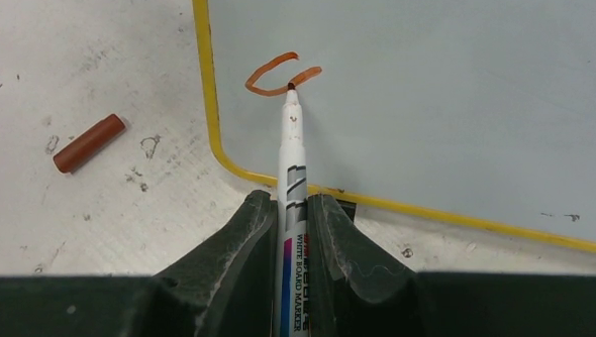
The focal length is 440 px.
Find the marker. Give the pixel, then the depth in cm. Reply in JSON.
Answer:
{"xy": [290, 148], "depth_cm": 15.5}

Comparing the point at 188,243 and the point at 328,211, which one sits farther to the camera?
the point at 188,243

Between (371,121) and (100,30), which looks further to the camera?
(100,30)

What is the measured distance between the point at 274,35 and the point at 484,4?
75 millimetres

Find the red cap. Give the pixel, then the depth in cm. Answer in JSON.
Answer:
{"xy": [89, 142], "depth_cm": 25.0}

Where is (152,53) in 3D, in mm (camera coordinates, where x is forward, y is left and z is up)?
(274, 92, 73)

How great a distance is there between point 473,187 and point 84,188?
20.7cm

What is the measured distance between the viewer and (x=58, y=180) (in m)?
0.252

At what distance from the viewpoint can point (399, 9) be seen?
0.482 feet

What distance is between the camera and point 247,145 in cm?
21.0

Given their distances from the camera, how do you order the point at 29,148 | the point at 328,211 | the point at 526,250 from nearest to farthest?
the point at 328,211 → the point at 526,250 → the point at 29,148

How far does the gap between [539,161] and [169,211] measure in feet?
0.603

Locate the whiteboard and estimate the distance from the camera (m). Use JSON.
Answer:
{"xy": [483, 88], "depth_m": 0.160}

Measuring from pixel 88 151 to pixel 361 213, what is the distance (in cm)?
15.8

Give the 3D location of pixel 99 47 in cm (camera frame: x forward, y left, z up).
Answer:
(27.8, 12.7, 7.8)

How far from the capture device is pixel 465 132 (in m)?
0.176

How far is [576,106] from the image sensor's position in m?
0.155

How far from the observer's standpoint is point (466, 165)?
0.618 feet

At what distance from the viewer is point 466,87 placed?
0.162 meters

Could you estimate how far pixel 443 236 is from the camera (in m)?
0.230
